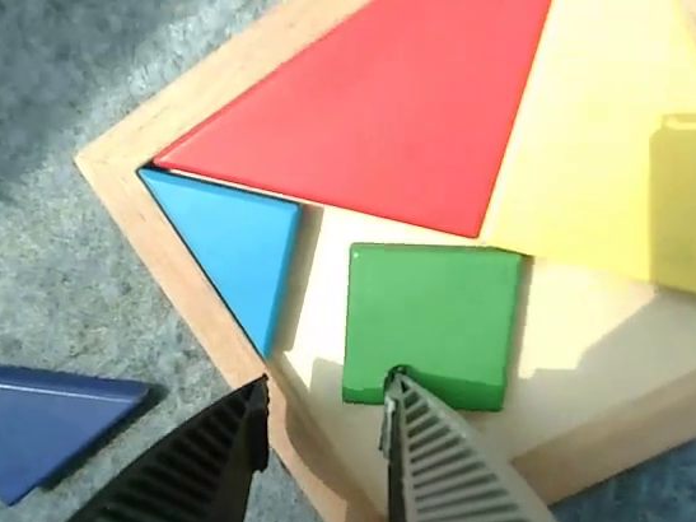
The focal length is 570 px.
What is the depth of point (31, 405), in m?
0.14
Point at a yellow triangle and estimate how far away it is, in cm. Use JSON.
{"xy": [608, 167], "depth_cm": 11.0}
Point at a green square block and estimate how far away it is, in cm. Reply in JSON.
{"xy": [437, 320], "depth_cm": 12.0}
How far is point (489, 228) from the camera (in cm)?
11.5
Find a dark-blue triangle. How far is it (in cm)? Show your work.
Location: (12, 413)
Endpoints: (12, 505), (30, 369)
Apparent size = √((30 - 12)² + (505 - 369)²) = 137 px
Actual size ≈ 3.4 cm
Distance = focal length · actual size / apparent size = 570 · 3.4 / 137 = 14.1 cm
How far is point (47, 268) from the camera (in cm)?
13.6
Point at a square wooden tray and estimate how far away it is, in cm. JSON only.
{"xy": [157, 255], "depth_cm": 12.3}
